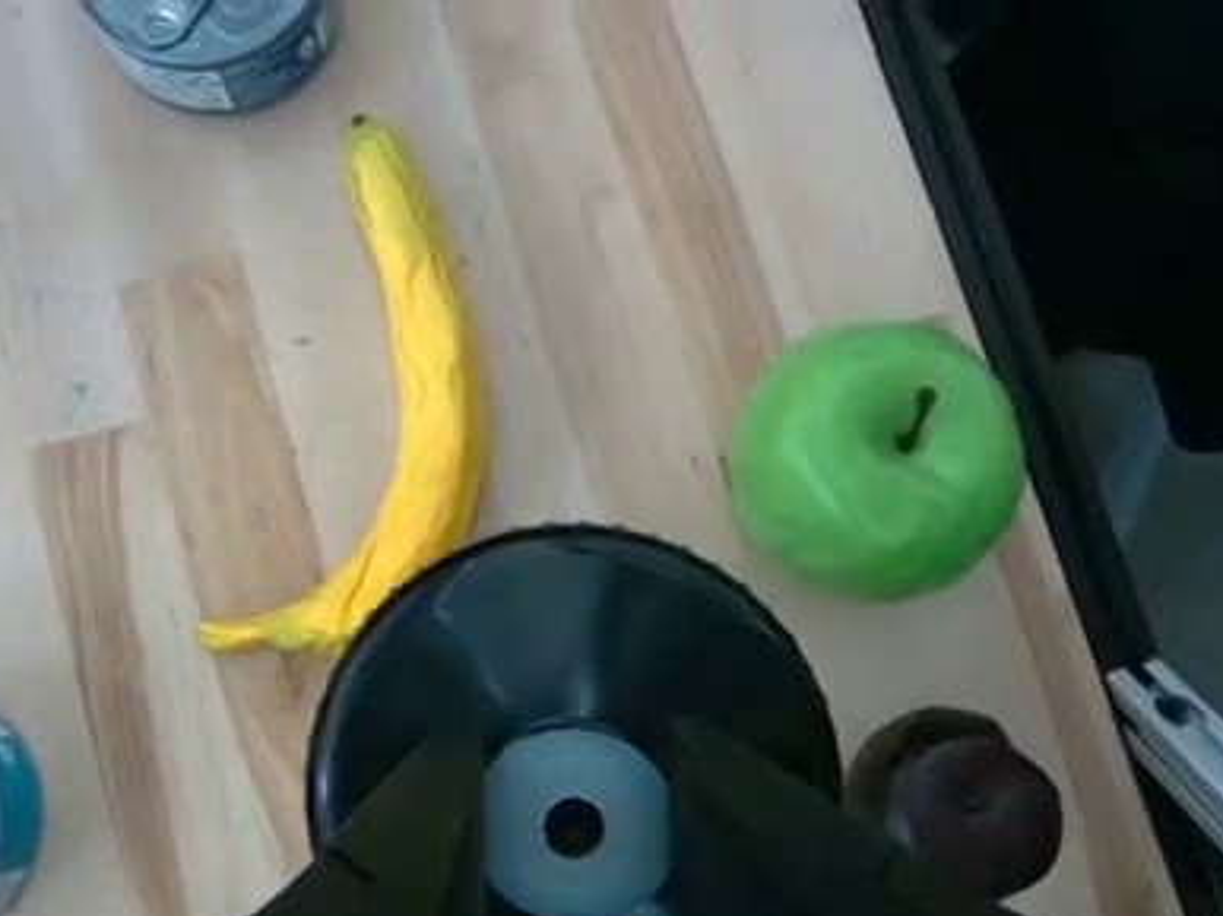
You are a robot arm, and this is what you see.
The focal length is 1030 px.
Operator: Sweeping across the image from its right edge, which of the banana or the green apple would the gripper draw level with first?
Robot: The green apple
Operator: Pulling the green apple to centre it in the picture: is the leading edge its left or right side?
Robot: Left
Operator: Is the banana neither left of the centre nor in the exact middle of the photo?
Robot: No
